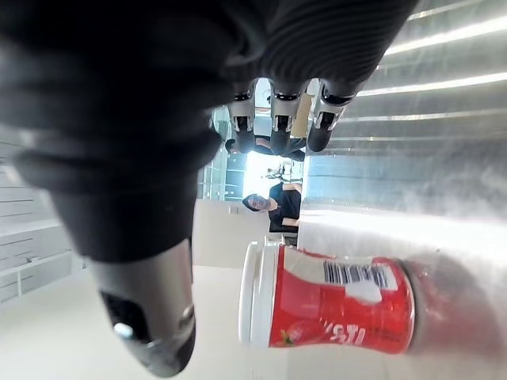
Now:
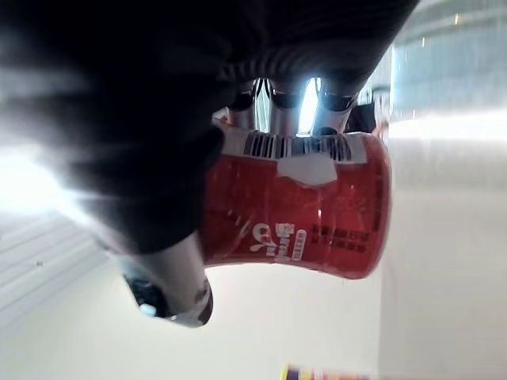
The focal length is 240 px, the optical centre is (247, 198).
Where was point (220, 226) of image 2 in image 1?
moved
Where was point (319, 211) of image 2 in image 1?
moved
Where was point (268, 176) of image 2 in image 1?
moved
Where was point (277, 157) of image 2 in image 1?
moved
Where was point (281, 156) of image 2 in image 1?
moved
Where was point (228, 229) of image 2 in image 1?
moved
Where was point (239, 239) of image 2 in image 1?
moved
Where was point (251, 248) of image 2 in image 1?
moved
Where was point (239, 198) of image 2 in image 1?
moved
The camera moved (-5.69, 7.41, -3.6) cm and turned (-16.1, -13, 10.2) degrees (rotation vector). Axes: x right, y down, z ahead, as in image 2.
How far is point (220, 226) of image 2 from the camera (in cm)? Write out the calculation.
In image 1: it moved, so can't triangulate
Estimated depth ≈ 9.6 cm
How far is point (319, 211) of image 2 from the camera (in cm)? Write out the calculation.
In image 1: it moved, so can't triangulate
Estimated depth ≈ 9.6 cm
